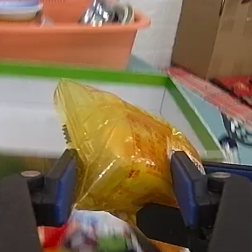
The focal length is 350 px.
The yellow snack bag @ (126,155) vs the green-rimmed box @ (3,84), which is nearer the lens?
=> The yellow snack bag.
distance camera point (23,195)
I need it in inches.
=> 3.5 in.
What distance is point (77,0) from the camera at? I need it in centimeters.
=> 72.8 cm.
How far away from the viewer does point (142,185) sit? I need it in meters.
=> 0.141 m.
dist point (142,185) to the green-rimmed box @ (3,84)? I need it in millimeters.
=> 389 mm.
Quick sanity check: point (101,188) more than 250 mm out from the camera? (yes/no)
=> No.
